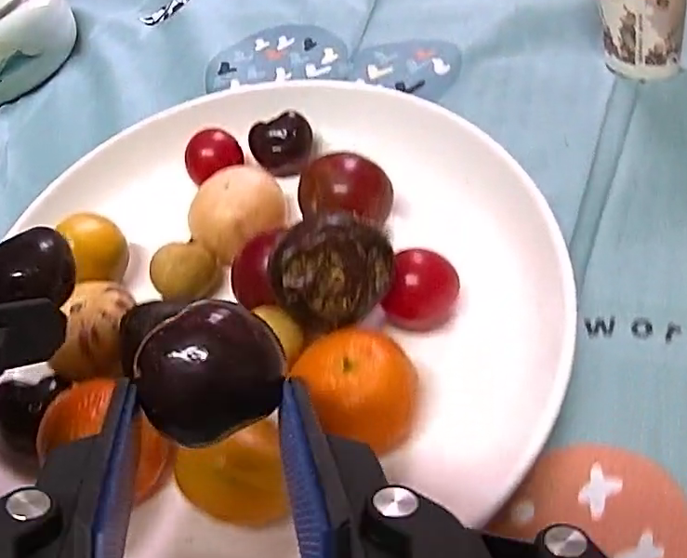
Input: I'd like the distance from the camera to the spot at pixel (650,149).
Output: approximately 26.7 cm
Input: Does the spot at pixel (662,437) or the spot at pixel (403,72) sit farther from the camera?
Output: the spot at pixel (403,72)
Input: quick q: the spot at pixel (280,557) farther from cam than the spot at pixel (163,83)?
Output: no
